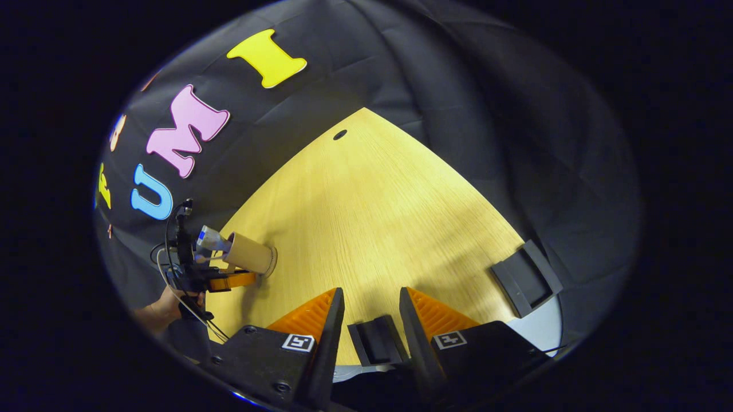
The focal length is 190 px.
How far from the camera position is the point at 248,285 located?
14.86 inches

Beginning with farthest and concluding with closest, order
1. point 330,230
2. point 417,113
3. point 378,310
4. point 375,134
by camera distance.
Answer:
point 417,113, point 375,134, point 330,230, point 378,310

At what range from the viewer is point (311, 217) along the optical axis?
0.382 m

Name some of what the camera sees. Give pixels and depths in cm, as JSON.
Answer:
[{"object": "cup", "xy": [249, 254], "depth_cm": 32.9}, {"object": "coaster", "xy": [274, 260], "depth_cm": 36.6}, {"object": "desktop", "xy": [378, 212], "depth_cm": 28.8}]

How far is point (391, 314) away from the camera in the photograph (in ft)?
0.593

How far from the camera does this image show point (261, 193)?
2.203 ft

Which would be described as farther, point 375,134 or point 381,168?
point 375,134

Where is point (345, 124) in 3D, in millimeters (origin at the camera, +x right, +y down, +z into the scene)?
(-82, -370, 619)

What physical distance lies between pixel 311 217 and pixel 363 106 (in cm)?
58.5

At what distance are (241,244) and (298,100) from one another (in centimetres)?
58.2

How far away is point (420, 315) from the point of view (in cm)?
9.6

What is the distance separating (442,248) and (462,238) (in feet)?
0.087

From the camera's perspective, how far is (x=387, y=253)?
0.236m

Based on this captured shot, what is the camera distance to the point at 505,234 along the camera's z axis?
0.509 ft

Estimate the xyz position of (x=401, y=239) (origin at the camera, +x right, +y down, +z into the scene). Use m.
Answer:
(0.045, 0.042, 0.235)

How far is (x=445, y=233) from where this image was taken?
202 mm

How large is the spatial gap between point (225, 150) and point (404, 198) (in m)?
0.706

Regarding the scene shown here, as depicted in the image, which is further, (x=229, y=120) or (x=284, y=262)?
(x=229, y=120)
